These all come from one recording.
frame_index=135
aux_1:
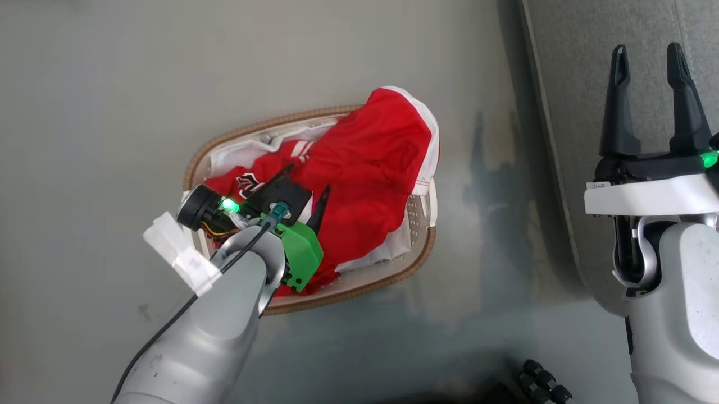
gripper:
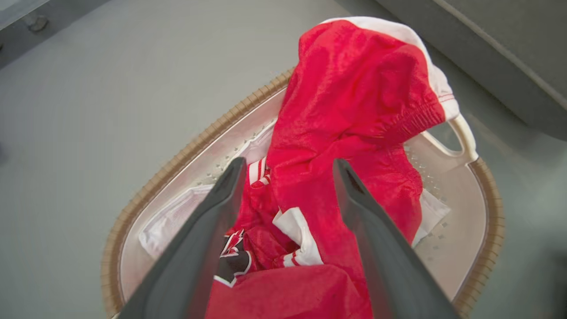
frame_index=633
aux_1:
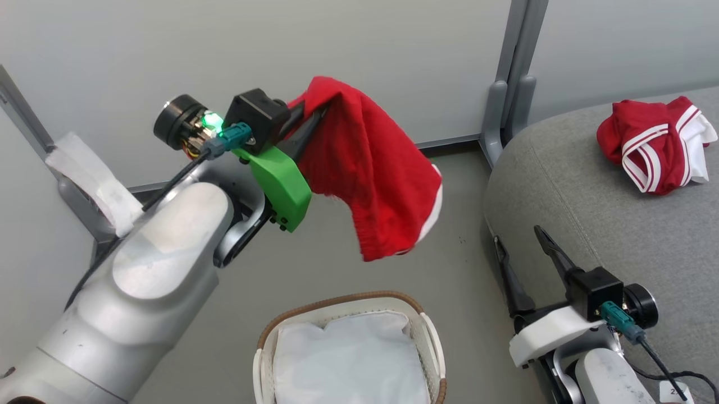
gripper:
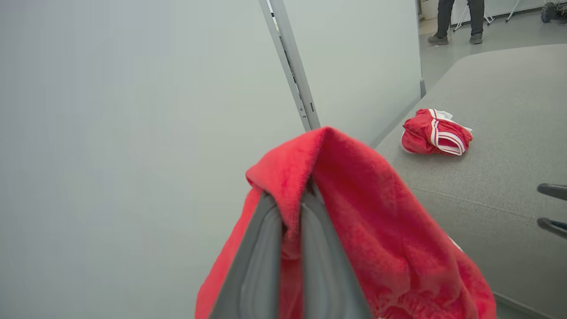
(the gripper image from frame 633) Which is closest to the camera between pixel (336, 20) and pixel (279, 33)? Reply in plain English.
Pixel (279, 33) is closer.
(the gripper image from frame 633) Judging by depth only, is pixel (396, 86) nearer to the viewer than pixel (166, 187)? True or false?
false
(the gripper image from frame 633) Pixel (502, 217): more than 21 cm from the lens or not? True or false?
true
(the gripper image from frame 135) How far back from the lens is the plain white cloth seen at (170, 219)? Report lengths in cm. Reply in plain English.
I'd say 21.0 cm.
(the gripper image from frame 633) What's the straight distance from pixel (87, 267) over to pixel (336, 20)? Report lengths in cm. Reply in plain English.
The distance is about 107.2 cm.
